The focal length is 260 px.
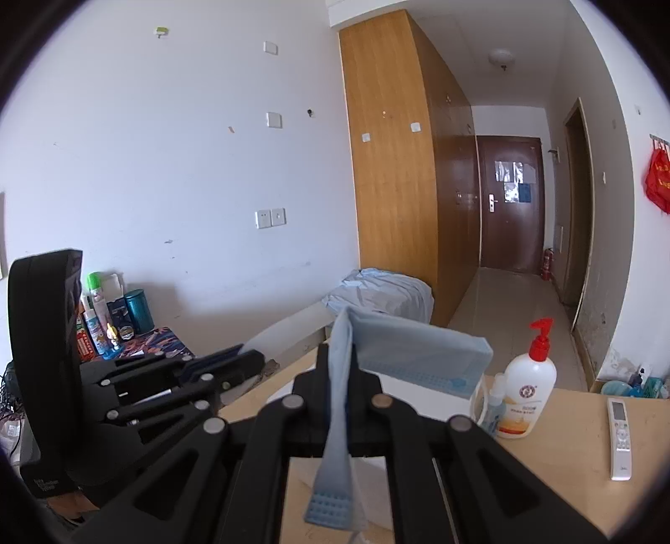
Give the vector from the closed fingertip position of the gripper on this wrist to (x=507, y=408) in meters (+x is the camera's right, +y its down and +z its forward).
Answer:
(0.237, 0.135, 0.137)

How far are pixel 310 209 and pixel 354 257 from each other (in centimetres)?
54.3

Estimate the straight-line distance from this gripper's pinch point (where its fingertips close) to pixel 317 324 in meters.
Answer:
0.061

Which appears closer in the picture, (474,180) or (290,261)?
(290,261)

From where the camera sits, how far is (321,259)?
5.100 feet

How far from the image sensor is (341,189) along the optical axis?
1613 millimetres

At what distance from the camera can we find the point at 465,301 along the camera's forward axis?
2.476 meters

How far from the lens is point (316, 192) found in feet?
4.721

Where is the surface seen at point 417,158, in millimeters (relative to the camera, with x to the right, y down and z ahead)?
(504, -784, 1394)

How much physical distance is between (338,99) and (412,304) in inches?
57.85

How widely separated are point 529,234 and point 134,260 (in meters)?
4.249

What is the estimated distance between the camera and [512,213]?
9.853 ft

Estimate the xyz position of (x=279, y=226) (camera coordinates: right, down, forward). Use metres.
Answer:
(-0.287, -0.299, 1.269)

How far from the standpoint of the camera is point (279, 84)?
106.8cm

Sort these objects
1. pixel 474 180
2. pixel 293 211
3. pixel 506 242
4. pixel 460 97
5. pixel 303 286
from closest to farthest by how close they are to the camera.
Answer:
pixel 293 211 < pixel 303 286 < pixel 460 97 < pixel 474 180 < pixel 506 242

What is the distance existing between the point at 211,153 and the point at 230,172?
128 mm

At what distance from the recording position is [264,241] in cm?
121.2

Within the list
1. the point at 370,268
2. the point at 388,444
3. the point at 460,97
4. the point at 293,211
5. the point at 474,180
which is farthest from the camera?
the point at 474,180

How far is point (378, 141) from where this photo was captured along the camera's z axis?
4.913 ft

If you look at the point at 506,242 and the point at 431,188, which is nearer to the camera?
the point at 431,188

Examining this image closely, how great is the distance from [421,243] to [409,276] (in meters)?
0.247

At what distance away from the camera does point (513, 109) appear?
239.4 cm

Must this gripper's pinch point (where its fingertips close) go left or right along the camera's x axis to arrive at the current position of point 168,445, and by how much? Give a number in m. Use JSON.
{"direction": "left", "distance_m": 0.069}

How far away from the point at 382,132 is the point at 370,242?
786mm

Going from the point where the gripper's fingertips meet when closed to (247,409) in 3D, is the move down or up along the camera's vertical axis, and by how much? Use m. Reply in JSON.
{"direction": "down", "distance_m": 0.193}

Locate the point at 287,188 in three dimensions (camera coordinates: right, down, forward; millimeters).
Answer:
(-254, -507, 1271)

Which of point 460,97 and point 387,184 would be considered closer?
point 387,184
